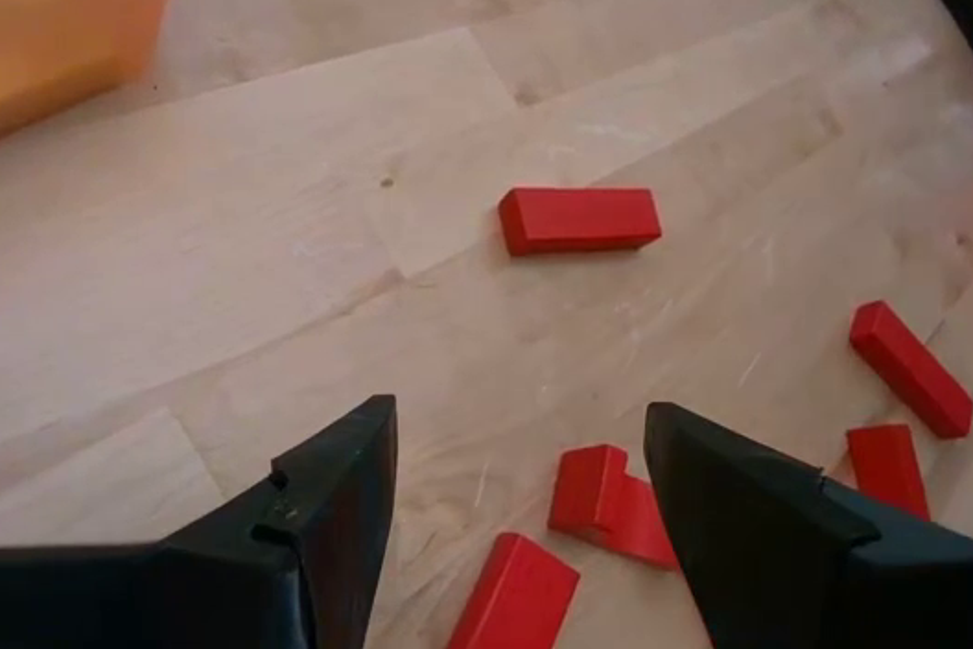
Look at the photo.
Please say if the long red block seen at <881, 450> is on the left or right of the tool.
right
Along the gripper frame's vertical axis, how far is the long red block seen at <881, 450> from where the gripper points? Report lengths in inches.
down: 4.3
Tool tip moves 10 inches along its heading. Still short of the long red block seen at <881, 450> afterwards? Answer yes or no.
no
